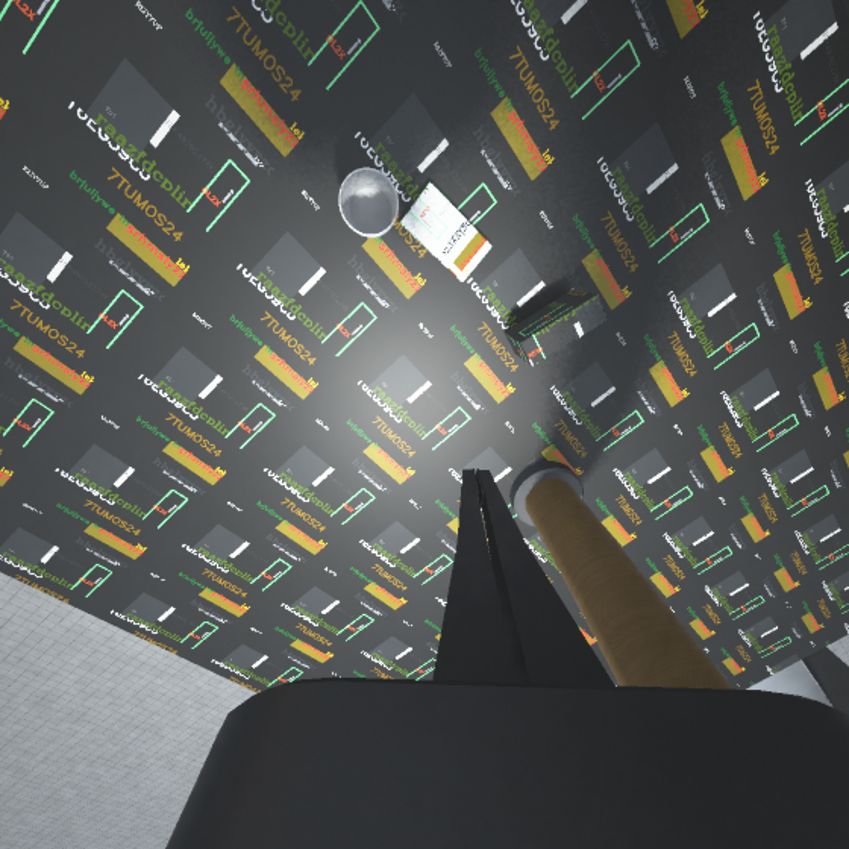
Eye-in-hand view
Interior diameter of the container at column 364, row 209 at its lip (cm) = 4
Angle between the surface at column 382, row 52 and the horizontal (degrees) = 0
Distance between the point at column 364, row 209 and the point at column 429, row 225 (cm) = 6
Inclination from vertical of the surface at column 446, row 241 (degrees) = 90
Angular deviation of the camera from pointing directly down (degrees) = 25
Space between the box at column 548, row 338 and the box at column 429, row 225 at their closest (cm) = 7
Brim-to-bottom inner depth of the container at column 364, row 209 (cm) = 6
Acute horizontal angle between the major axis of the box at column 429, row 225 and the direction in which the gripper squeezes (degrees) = 40
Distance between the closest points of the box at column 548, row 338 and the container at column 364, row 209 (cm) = 15
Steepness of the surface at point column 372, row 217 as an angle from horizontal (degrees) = 0
